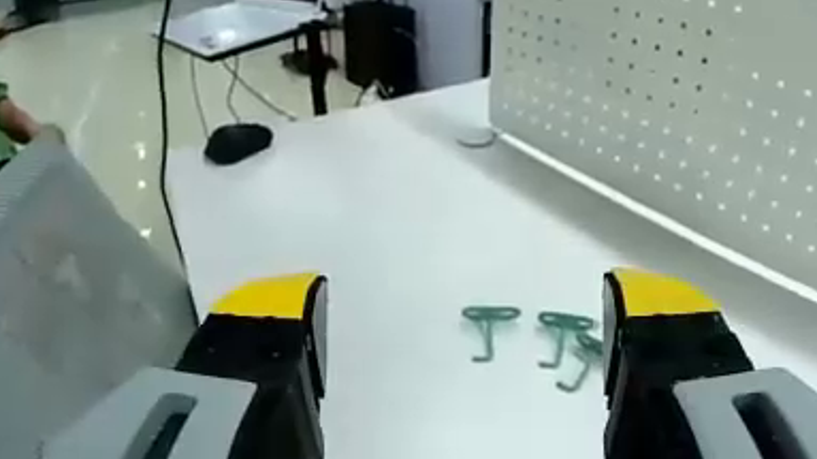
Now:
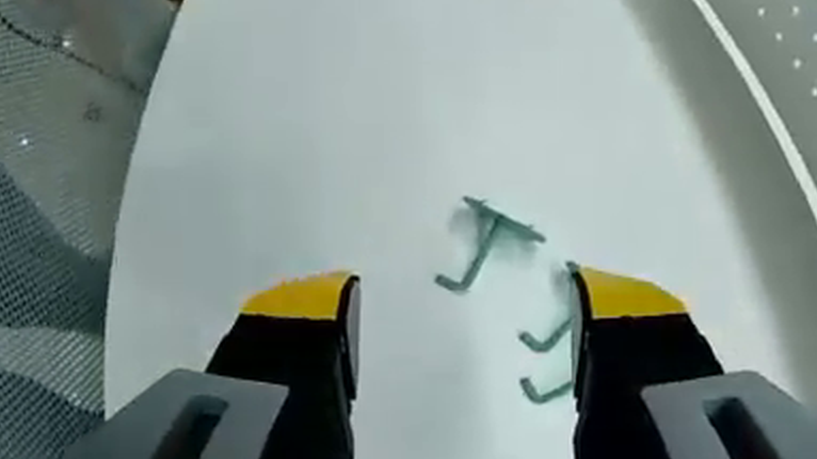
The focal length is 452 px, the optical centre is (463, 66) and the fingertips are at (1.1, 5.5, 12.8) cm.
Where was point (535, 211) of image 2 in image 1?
[507, 301]
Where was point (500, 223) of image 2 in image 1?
[489, 317]
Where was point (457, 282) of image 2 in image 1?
[485, 357]
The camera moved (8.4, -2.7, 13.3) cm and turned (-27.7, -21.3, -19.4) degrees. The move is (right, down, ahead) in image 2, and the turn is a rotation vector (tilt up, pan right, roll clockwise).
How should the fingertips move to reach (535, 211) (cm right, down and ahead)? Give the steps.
Same point in image 1: (507, 301)
Lens distortion: too large to triangulate
Estimated depth: about 21.8 cm
Right of the camera: about 3.6 cm
Down from the camera: about 7.3 cm
Offset = (right, down, depth) - fingertips = (3.6, 7.3, 21.8) - (1.1, 5.5, 12.8) = (2.5, 1.8, 9.0) cm
Between the fingers? no
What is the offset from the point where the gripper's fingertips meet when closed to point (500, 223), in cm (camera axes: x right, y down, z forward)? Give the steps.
Same point in image 1: (489, 317)
Lens distortion: too large to triangulate
Estimated depth: about 20.1 cm
Right of the camera: about 1.7 cm
Down from the camera: about 7.3 cm
Offset = (right, down, depth) - fingertips = (1.7, 7.3, 20.1) - (1.1, 5.5, 12.8) = (0.6, 1.8, 7.3) cm
Between the fingers? no
